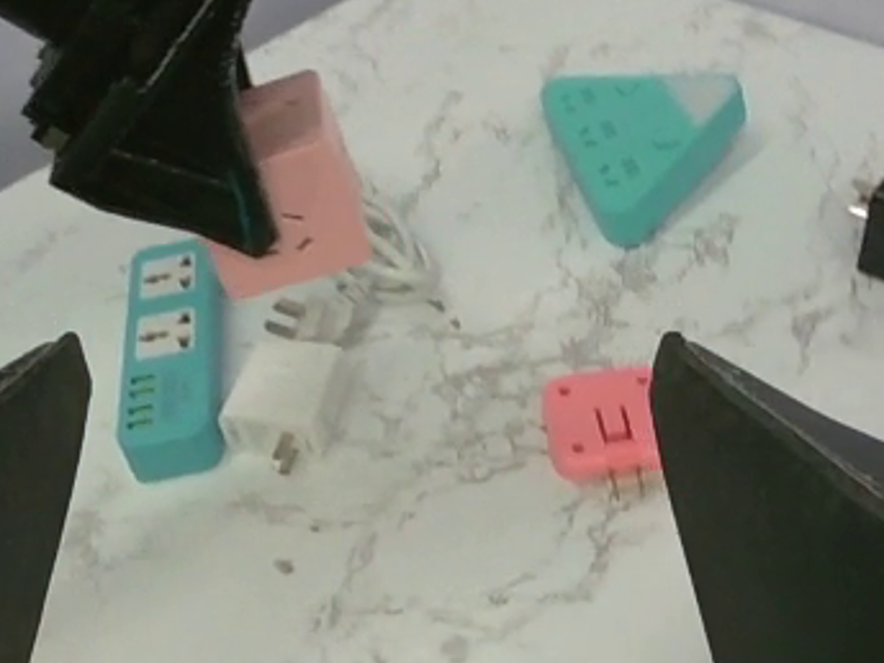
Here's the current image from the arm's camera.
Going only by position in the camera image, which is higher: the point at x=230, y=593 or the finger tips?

The finger tips

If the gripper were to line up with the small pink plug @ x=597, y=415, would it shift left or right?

Right

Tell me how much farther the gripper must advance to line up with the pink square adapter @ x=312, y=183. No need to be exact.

Roughly 167 millimetres

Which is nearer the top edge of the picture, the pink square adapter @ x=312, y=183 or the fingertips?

The pink square adapter @ x=312, y=183

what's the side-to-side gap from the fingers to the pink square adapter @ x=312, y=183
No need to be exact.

21 millimetres to the left

